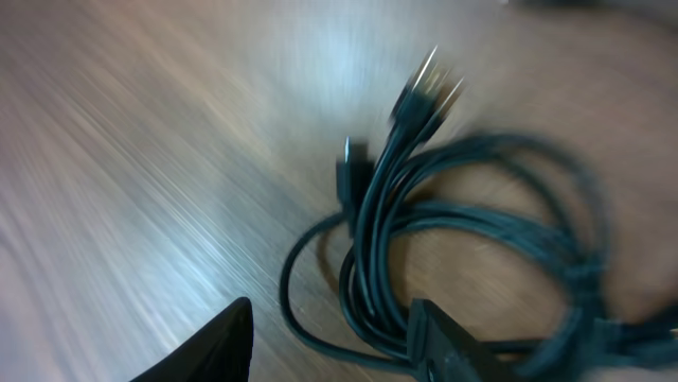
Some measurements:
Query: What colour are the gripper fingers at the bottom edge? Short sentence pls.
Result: The gripper fingers are black.
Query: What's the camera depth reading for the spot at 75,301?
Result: Approximately 29 centimetres.
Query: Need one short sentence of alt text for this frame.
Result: A bundled dark cable lies on a brown surface in front of a robot gripper.
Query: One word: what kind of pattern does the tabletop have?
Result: Woodgrain
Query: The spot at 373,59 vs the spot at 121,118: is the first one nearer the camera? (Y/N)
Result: Y.
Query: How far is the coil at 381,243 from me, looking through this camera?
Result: Approximately 18 centimetres.
